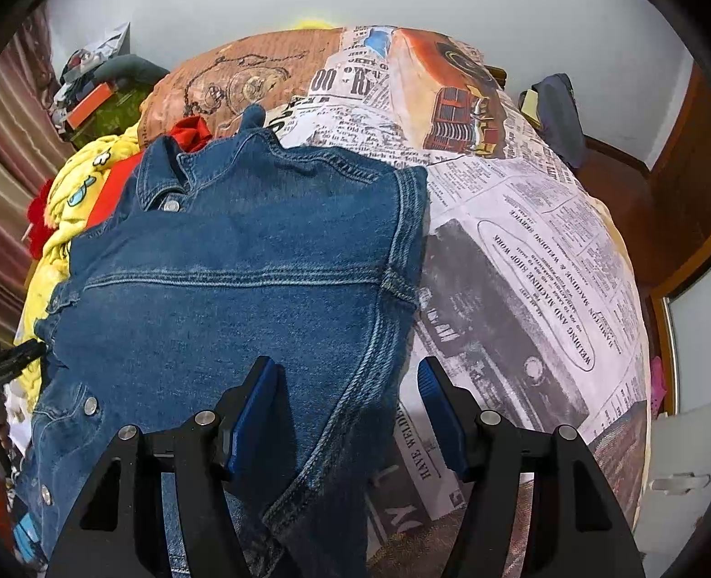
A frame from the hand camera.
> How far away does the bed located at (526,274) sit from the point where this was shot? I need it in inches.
It's about 6.6 inches away.
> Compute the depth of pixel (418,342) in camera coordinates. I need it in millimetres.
The depth is 159 millimetres.
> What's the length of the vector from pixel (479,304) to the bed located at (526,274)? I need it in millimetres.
~44 millimetres
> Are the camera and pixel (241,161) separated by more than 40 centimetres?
Nope.
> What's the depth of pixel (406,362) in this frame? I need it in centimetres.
It's 14.7 centimetres away.
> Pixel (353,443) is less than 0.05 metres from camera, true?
Nope.
